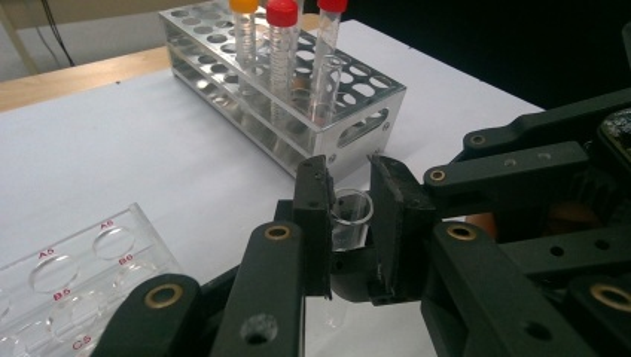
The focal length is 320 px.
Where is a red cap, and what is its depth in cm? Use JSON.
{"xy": [279, 17], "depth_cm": 20.6}
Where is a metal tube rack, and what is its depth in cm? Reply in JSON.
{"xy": [347, 137], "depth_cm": 25.4}
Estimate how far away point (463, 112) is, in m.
0.392
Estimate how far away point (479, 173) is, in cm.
10.8
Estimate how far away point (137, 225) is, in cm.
15.3
